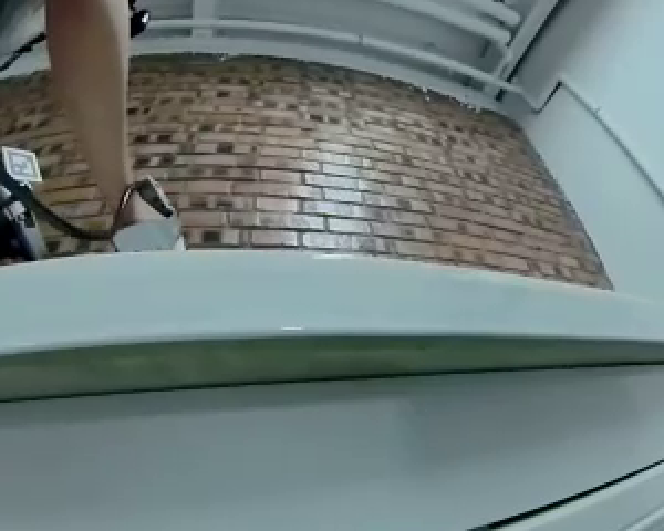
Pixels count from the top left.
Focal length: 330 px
**At which pixel can you see the brick wall, and how far away, in inches?**
255,175, 40.2 in

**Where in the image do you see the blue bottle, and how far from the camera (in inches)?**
not in this picture

